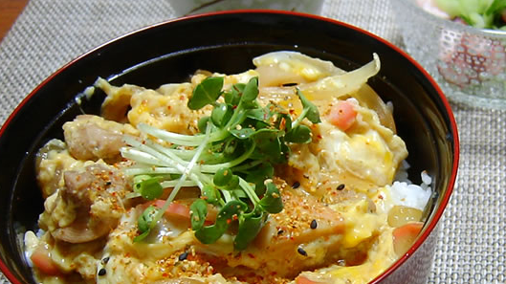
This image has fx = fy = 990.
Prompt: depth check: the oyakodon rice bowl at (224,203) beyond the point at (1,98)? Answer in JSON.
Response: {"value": false}

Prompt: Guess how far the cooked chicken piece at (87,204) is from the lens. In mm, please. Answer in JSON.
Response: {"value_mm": 305}

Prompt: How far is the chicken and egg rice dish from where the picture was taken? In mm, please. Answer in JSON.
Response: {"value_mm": 298}

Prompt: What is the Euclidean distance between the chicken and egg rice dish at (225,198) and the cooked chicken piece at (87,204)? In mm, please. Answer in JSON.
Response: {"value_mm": 44}

